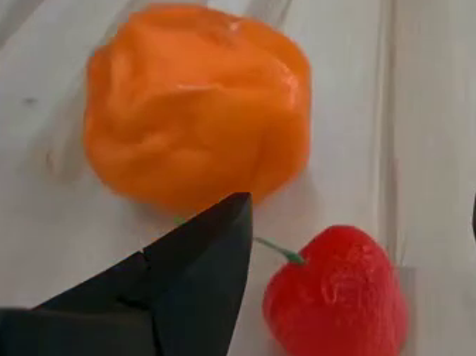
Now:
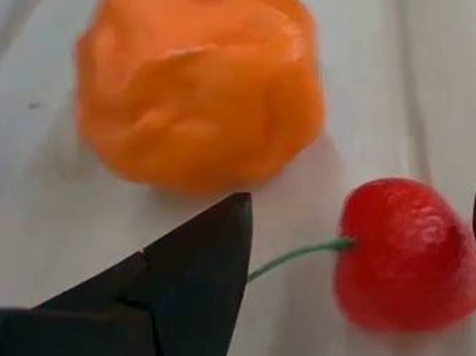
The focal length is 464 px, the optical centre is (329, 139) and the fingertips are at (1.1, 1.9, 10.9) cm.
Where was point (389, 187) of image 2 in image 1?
[344, 234]
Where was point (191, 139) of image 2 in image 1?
[186, 165]
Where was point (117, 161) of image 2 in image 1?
[115, 175]
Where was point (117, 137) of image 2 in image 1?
[119, 154]
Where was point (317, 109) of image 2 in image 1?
[302, 155]
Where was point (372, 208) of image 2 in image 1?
[325, 251]
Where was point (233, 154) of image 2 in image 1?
[221, 184]
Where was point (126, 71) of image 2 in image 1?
[137, 97]
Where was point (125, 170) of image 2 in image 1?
[119, 183]
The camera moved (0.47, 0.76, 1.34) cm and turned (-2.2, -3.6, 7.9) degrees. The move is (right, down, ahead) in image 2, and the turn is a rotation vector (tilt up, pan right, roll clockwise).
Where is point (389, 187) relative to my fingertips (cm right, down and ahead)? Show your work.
In image 1: (344, 234)
Lens distortion: too large to triangulate
Estimated depth ≈ 12.1 cm
Right of the camera = (x - centre x) * depth / focal length = (389 - 329) * 12.1 / 464 = 1.6 cm
Down from the camera = (y - centre y) * depth / focal length = (187 - 139) * 12.1 / 464 = 1.3 cm
Offset = (right, down, depth) - fingertips = (1.6, 1.3, 12.1) - (1.1, 1.9, 10.9) = (0.5, -0.6, 1.2) cm
Is that point where the fingertips would close? maybe
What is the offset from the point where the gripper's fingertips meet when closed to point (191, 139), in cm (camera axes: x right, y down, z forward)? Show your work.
In image 1: (186, 165)
Lens distortion: small
Corrected for the turn = (186, 165) rotated by (2.2, 3.6, -7.9) degrees = (221, 164)
Shift in x = 221 - 191 = 30 px
Pixels from centre = 221 - 329 = -108 px
Depth = (focal length * move right - pixels from centre * move ahead) / shift = (464 * 0.47 - (-108) * 1.34) / 30 = (218.08 - (-144.72)) / 30 = 362.8 / 30 = 12.1 cm
Right of the camera = (x - centre x) * depth / focal length = (191 - 329) * 12.1 / 464 = -3.6 cm
Down from the camera = (y - centre y) * depth / focal length = (139 - 139) * 12.1 / 464 = 0.0 cm
Offset = (right, down, depth) - fingertips = (-3.6, 0.0, 12.1) - (1.1, 1.9, 10.9) = (-4.7, -1.9, 1.2) cm
Is that point where the fingertips would close? no
